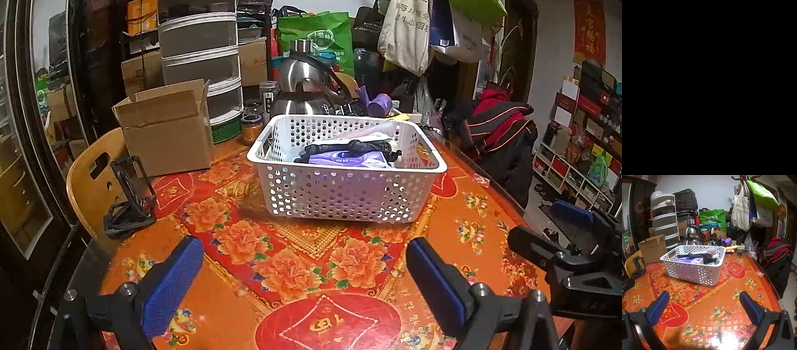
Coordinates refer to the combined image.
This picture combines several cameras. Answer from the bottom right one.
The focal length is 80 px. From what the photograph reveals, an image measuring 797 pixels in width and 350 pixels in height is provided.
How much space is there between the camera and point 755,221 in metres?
0.651

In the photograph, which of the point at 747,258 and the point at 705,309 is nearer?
the point at 705,309

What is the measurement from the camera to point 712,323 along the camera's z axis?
0.712ft

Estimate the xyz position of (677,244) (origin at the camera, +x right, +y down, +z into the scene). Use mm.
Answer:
(-296, -167, 728)

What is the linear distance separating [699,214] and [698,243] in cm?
81.8

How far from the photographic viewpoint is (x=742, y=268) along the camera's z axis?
0.477 m

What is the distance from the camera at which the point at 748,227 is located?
75.9cm

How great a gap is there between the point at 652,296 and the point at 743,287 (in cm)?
43.5

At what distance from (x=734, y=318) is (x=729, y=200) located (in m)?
1.667

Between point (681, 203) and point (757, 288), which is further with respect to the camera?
point (681, 203)

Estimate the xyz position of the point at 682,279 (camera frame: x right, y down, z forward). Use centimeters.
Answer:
(-13.4, 8.3, 39.0)

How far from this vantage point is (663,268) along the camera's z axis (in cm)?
50.3

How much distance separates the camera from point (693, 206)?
0.952 metres

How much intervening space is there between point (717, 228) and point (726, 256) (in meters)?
0.658

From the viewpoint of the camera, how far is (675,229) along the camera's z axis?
67.2 cm

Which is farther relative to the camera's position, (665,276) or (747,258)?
(747,258)

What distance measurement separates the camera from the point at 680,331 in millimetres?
184

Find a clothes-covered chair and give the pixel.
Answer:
(778,258)
